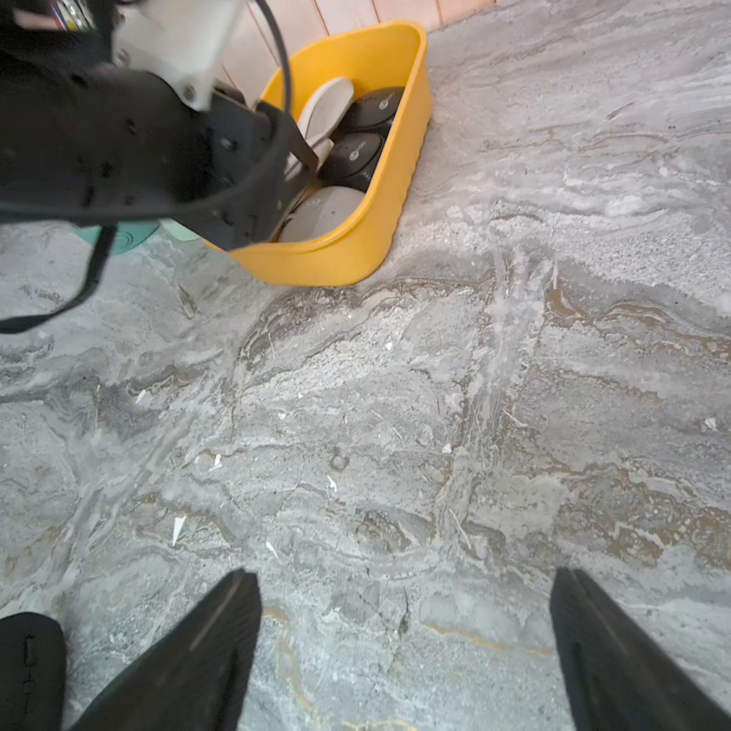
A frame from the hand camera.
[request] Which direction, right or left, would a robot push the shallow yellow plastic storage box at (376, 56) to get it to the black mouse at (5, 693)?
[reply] left
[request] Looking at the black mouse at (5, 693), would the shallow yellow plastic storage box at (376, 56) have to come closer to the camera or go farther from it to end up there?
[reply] closer
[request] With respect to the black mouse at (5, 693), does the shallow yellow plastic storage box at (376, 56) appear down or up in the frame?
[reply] up
